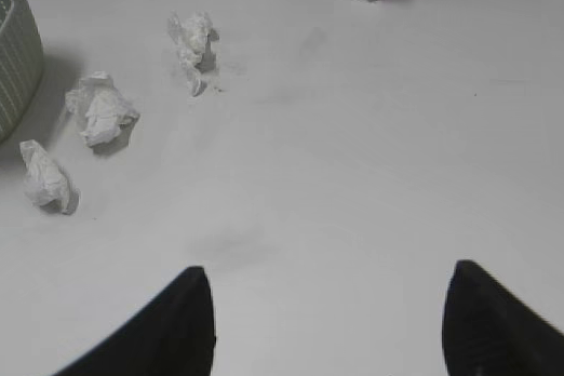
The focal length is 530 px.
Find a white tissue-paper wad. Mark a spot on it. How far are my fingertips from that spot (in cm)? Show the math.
Where the fingertips would meet: at (331, 308), depth: about 12.1 cm
White tissue-paper wad: at (102, 109), depth: about 42.9 cm
Forward = object depth - fingertip depth = 42.9 - 12.1 = 30.8 cm
Right of the fingertips: about -18.7 cm
Down from the fingertips: about -9.6 cm
Straight-line distance = sqrt(forward^2 + right^2 + down^2) = sqrt(30.8^2 + (-18.7)^2 + (-9.6)^2) = 37.3 cm
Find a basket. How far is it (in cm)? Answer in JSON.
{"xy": [15, 50], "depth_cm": 43.0}
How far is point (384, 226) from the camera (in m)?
0.377
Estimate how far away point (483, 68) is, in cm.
46.3
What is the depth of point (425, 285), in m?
0.349
